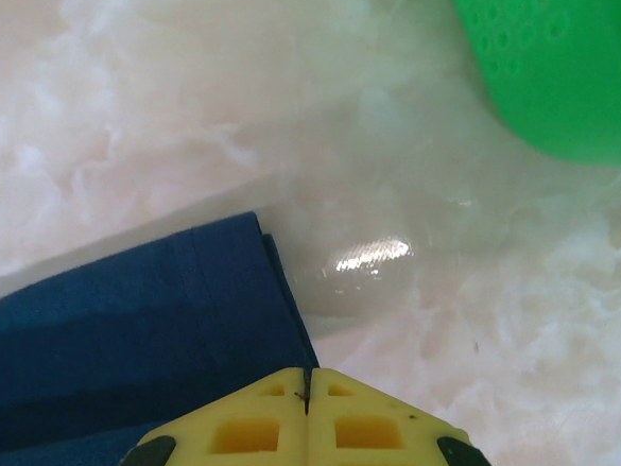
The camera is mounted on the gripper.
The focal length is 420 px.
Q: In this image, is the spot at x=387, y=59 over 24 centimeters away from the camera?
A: no
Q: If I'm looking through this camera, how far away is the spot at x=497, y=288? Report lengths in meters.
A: 0.141 meters, roughly.
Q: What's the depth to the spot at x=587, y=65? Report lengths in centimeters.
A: The camera is 8.9 centimeters from the spot at x=587, y=65.
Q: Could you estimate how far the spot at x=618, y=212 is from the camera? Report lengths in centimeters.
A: Around 14.4 centimeters.
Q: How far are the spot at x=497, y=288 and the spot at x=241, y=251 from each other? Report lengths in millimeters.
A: Best guess: 86 millimeters.
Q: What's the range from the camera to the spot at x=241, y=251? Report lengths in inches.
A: About 5.1 inches from the camera.
